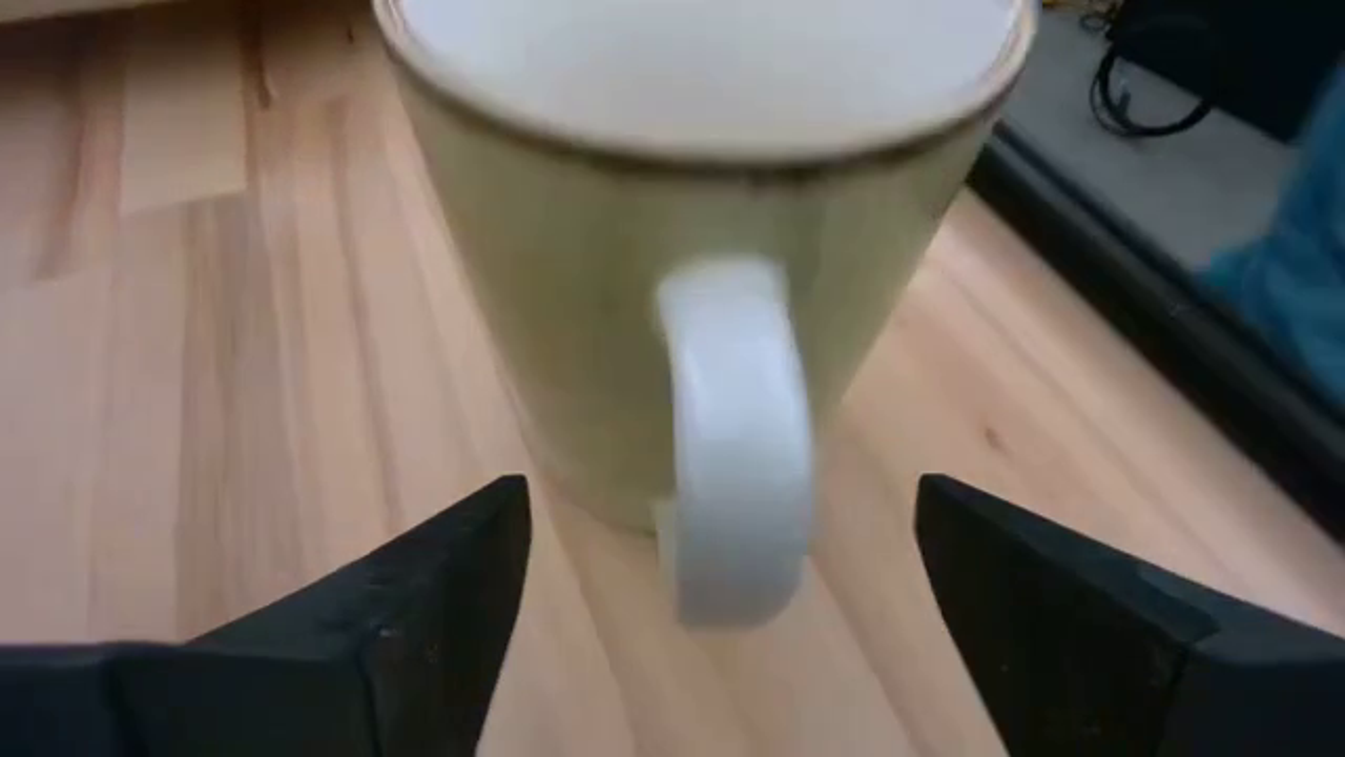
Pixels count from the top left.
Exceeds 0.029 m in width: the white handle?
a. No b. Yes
a. No
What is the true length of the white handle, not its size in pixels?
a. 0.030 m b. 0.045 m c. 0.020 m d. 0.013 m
b. 0.045 m
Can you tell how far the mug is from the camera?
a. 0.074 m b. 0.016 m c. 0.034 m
a. 0.074 m
